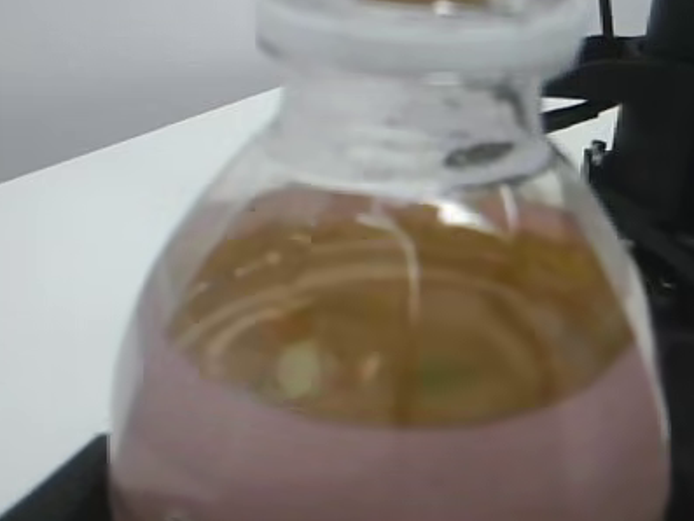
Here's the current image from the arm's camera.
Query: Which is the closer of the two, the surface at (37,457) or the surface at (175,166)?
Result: The surface at (37,457)
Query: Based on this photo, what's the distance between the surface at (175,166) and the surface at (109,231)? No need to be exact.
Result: 7 centimeters
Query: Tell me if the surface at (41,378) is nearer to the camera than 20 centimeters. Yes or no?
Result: No
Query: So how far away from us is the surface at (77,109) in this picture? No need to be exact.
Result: 54 centimeters
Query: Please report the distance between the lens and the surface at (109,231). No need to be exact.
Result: 39 centimeters
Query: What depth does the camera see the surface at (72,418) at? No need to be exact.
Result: 28 centimeters
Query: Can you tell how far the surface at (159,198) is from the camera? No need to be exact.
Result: 42 centimeters
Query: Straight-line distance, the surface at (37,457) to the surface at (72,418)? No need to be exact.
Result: 2 centimeters
